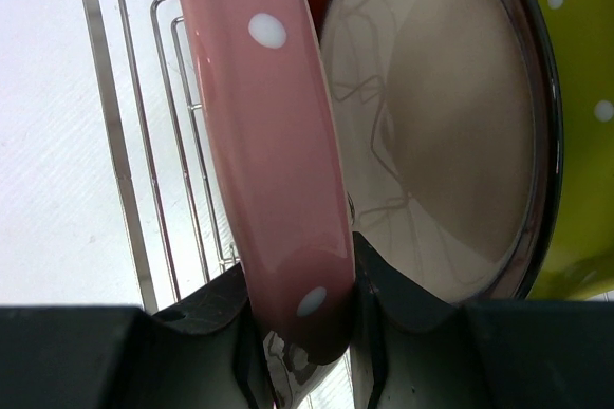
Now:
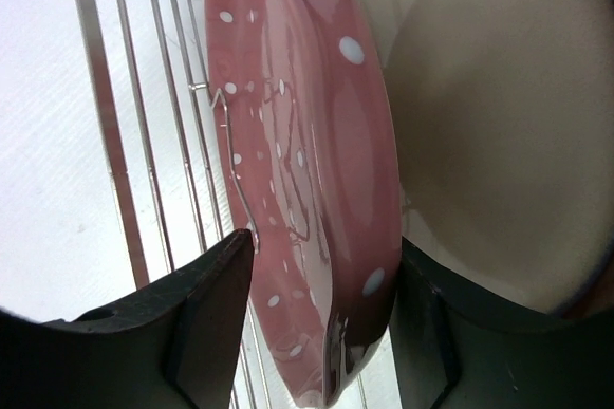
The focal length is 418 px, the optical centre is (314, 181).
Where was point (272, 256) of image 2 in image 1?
hidden
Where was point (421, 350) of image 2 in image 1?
on the gripper
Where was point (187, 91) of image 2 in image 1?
[187, 111]
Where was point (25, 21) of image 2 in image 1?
[46, 56]
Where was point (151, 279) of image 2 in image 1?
[155, 285]
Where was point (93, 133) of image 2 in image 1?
[103, 153]
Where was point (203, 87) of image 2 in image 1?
[200, 108]
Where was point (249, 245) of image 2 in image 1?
moved
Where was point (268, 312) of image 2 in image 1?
hidden
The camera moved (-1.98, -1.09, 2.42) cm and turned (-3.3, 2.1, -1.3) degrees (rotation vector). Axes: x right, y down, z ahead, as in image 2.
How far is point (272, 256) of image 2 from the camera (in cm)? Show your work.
Same point in image 1: hidden, so can't triangulate
Estimated depth ≈ 22.5 cm
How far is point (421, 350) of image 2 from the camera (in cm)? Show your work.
Same point in image 1: it moves with the camera, so can't triangulate
Estimated depth ≈ 9.2 cm
